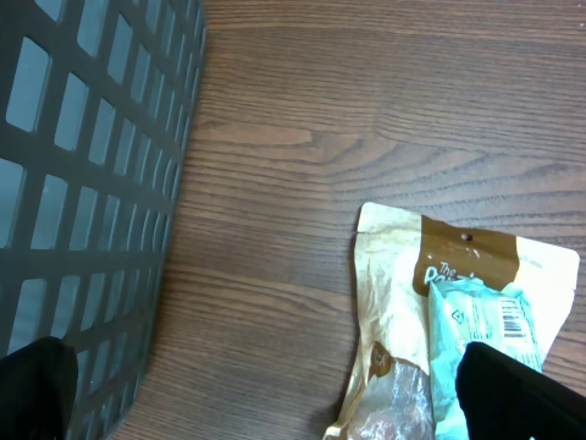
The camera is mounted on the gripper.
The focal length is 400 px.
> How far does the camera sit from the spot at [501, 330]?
26.0 cm
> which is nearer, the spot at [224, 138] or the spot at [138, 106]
the spot at [138, 106]
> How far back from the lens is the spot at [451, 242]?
28.9 cm
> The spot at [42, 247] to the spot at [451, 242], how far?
25.4 cm
